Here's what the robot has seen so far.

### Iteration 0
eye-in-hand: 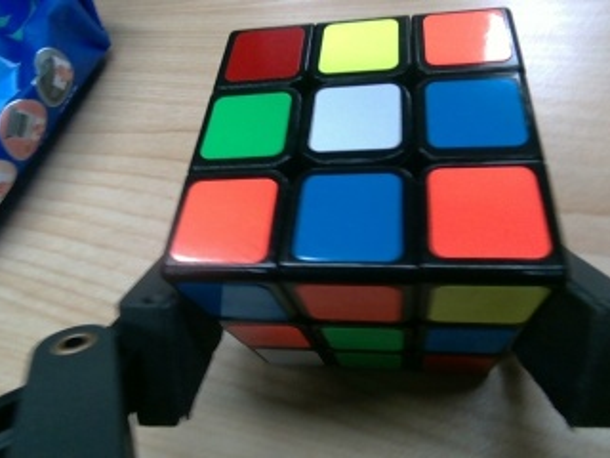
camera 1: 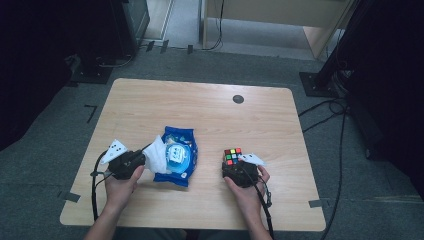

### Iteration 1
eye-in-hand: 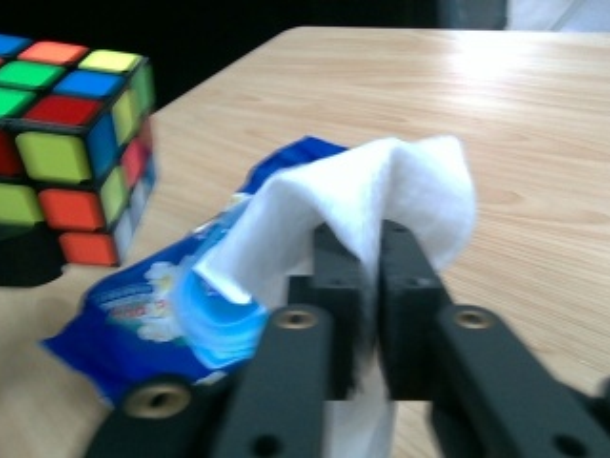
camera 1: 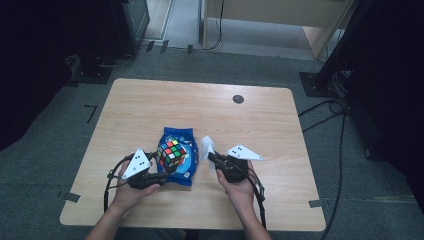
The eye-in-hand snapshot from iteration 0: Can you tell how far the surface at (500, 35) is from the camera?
66mm.
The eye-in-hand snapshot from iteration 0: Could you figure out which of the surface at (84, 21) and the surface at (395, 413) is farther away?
The surface at (84, 21).
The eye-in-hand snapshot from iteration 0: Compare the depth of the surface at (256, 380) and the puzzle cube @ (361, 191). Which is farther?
The surface at (256, 380).
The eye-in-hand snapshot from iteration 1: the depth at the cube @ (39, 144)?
118mm.
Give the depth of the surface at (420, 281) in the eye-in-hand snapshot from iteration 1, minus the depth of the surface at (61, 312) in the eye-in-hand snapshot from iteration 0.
-53mm.
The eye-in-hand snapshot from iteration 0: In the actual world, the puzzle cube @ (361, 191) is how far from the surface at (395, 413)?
62mm.
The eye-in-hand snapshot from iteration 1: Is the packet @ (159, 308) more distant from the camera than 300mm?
No.
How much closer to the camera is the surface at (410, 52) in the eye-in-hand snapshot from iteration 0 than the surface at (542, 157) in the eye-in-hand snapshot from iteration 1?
195mm.
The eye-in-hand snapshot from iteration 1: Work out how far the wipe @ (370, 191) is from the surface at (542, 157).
224mm.
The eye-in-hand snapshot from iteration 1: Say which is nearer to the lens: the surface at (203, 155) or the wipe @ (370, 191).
The wipe @ (370, 191).
